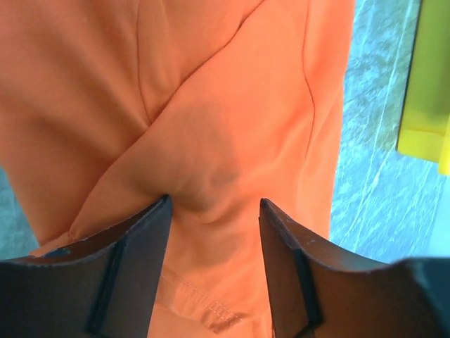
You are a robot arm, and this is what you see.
how far do I still have to push forward to be even with the orange cloth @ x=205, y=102
(A) 3.6cm
(B) 7.8cm

A

How far laterally do the gripper fingers have to travel to be aligned with the orange cloth?

Left by 0.4cm.

